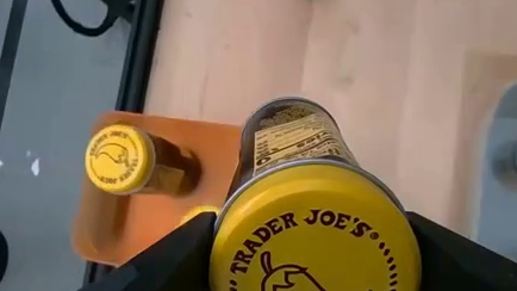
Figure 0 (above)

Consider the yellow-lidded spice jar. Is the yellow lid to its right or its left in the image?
right

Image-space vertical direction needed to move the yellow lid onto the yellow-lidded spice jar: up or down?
up

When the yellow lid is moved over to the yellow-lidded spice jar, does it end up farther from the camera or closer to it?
farther

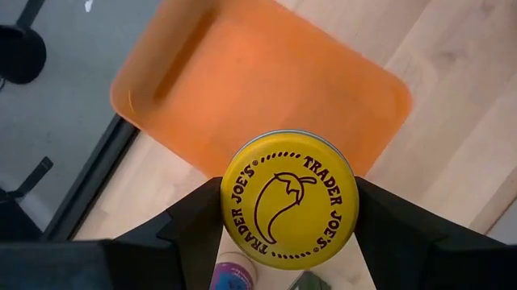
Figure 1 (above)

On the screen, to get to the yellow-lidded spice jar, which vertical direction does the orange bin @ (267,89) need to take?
down

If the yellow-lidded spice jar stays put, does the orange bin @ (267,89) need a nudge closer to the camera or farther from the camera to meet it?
closer

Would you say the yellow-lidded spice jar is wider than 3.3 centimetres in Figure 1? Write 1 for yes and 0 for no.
1

